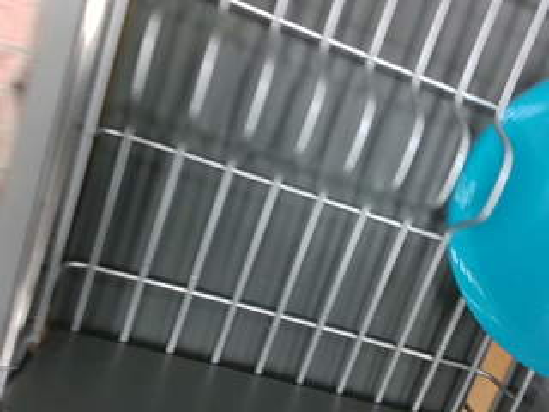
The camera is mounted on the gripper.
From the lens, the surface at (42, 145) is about 23.3 centimetres away.
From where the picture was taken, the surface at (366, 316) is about 36.1 centimetres away.
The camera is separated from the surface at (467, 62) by 34.7 centimetres.
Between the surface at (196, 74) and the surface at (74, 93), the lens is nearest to the surface at (74, 93).
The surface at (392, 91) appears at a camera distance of 34.3 centimetres.
